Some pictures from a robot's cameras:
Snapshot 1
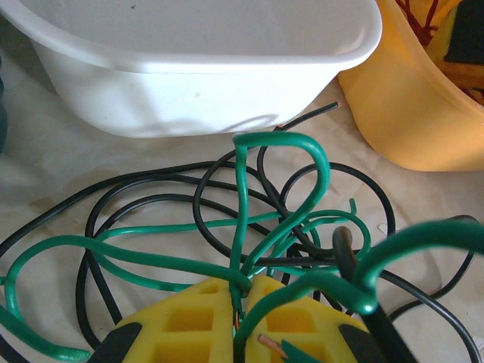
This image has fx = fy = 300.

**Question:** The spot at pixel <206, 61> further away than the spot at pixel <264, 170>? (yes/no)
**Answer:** No.

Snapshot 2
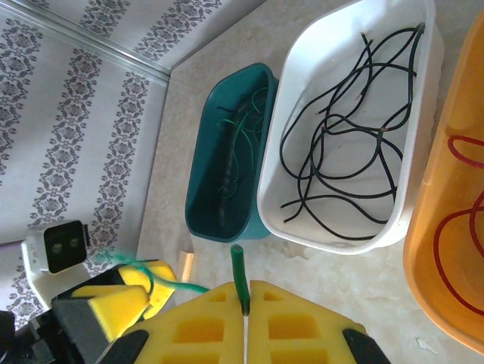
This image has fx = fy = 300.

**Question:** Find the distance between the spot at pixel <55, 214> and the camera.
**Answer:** 70 cm.

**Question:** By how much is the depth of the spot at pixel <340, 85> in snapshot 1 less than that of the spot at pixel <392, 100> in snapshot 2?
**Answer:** 10 cm.

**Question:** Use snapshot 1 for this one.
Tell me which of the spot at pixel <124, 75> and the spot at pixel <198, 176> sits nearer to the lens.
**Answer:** The spot at pixel <124, 75>.

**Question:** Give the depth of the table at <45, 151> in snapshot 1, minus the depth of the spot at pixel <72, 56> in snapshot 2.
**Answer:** -60 cm.

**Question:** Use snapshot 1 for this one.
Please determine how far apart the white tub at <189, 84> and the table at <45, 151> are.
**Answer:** 8 cm.

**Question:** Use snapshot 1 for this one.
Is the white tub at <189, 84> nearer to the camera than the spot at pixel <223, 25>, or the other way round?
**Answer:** The white tub at <189, 84>.

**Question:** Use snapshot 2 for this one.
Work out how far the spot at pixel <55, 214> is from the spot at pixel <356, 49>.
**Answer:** 72 cm.

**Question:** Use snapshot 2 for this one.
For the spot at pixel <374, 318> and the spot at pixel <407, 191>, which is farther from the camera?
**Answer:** The spot at pixel <374, 318>.

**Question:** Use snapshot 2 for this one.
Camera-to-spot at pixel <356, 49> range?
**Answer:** 34 cm.

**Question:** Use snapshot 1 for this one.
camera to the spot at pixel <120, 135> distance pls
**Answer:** 14 cm.

